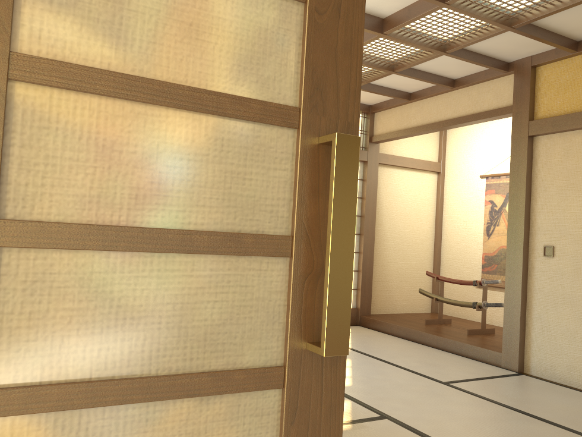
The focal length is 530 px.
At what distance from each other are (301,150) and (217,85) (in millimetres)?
144

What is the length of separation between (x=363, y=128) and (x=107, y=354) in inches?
271

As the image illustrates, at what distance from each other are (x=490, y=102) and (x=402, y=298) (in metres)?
3.17

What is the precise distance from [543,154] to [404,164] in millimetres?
2687

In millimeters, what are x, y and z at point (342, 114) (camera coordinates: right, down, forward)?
(75, -152, 768)

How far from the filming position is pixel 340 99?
0.77 metres

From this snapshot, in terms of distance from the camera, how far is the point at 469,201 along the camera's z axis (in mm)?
7397

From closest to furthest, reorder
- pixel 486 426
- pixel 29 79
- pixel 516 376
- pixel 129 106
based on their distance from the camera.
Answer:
pixel 29 79
pixel 129 106
pixel 486 426
pixel 516 376

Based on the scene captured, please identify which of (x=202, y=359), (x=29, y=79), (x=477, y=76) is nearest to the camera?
(x=29, y=79)

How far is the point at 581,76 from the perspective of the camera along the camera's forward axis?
4.62 meters

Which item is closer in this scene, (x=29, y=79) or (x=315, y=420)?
(x=29, y=79)

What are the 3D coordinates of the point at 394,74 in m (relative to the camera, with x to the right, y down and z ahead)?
(1.14, -1.59, 5.82)

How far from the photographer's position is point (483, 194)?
7194mm

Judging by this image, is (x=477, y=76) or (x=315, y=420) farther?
(x=477, y=76)

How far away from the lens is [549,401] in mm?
3996

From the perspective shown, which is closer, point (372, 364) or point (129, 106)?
point (129, 106)

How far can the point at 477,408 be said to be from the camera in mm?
3737

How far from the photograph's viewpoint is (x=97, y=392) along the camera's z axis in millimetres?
609

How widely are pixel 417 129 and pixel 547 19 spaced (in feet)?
7.52

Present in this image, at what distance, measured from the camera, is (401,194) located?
754 cm

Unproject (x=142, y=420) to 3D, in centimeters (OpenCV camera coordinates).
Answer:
(-18, 24, 64)

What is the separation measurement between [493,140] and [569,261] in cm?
289

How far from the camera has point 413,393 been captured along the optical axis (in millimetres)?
4002
